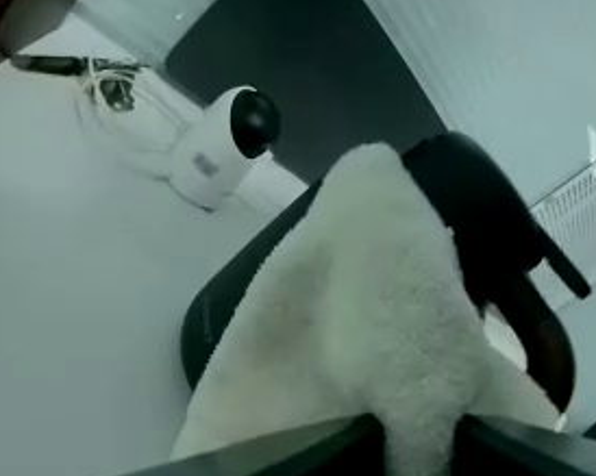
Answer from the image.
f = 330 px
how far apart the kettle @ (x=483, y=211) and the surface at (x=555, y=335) 6.6 centimeters
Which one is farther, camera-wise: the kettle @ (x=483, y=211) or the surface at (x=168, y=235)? the surface at (x=168, y=235)
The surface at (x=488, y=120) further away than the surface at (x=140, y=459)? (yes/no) yes
